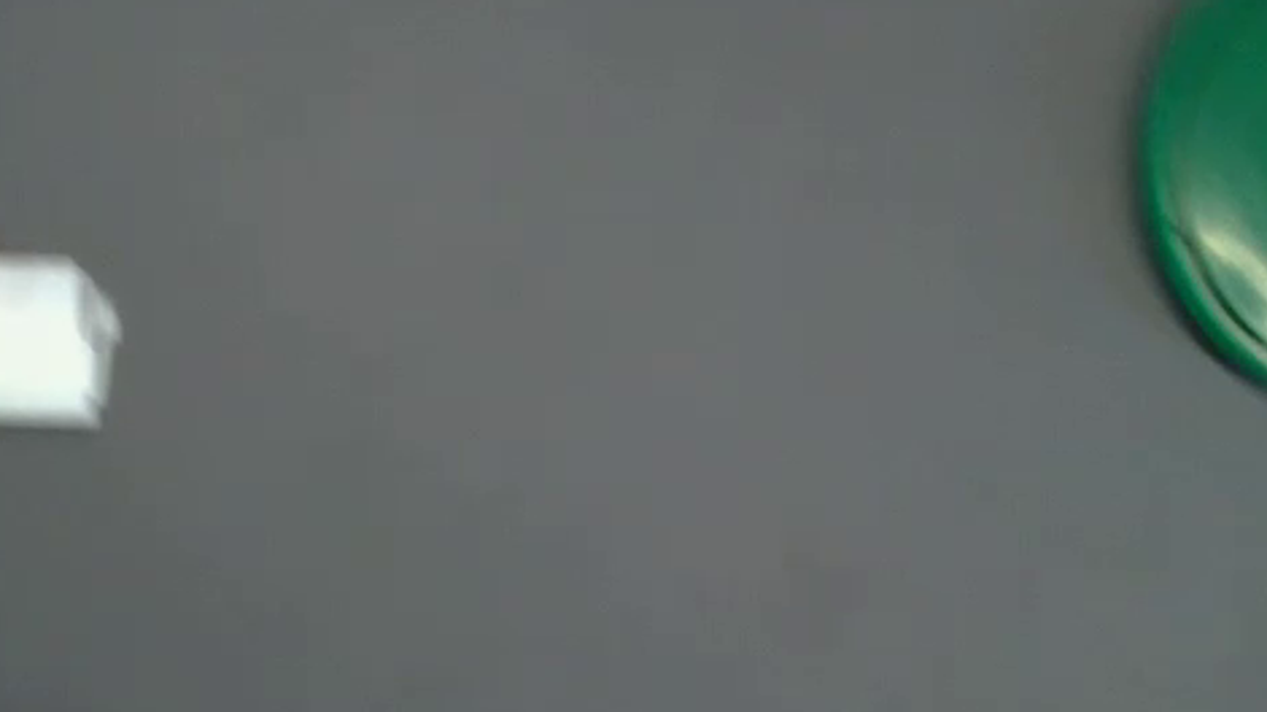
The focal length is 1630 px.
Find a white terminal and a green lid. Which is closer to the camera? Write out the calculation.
White terminal: pixel (12, 343), depth: about 25.9 cm
Green lid: pixel (1254, 163), depth: about 30.8 cm
Depths: 25.9 < 30.8
Closer: white terminal
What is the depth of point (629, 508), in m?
0.287
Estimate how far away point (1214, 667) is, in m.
0.309
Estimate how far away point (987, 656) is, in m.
0.300
